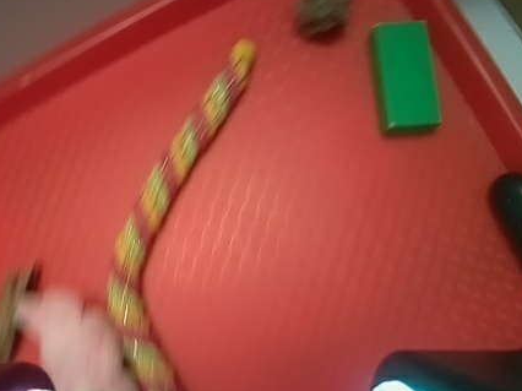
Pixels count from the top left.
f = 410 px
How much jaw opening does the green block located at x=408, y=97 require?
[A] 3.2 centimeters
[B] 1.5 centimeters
A
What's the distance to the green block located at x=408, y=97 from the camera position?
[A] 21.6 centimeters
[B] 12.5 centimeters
A
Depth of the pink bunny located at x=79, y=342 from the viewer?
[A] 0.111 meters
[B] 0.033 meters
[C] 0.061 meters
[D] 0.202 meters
D
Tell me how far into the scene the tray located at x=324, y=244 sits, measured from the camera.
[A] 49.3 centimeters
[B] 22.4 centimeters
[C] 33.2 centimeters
B
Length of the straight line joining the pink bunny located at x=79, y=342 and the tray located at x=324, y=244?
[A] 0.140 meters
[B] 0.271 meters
A
